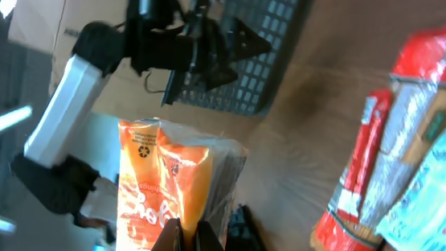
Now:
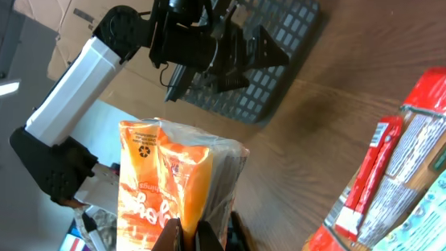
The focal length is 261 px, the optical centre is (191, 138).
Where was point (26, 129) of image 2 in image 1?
[25, 154]
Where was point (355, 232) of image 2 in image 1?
[356, 214]
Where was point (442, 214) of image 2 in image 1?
[439, 186]
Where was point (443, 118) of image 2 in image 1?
[430, 85]
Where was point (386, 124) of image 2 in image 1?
[375, 98]
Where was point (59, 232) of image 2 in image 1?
[88, 246]
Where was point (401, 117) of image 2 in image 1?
[388, 90]
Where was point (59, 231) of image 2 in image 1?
[88, 244]
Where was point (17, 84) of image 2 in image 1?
[29, 109]
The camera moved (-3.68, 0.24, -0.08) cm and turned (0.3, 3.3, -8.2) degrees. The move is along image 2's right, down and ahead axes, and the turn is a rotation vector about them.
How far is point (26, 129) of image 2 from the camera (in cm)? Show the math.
Same point in image 1: (25, 154)
Lens distortion: small
With the camera's turn undone = (25, 154) rotated by (-0.3, -3.3, 8.2) degrees = (2, 130)
Disparity in x = 2 - 26 = -24 px
Pixels from centre = 2 - 191 = -189 px
Depth = (focal length * move right - pixels from centre * move ahead) / disparity = (261 * (-3.68) - (-189) * (-0.08)) / (-24) = (-960.48 - 15.12) / (-24) = -975.6 / (-24) = 40.6 cm
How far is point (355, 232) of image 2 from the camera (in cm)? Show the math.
Same point in image 1: (356, 214)
Lens distortion: small
With the camera's turn undone = (356, 214) rotated by (-0.3, -3.3, 8.2) degrees = (324, 234)
Disparity in x = 324 - 355 = -31 px
Pixels from centre = 324 - 191 = 133 px
Depth = (focal length * move right - pixels from centre * move ahead) / disparity = (261 * (-3.68) - 133 * (-0.08)) / (-31) = (-960.48 - (-10.64)) / (-31) = -949.84 / (-31) = 30.6 cm
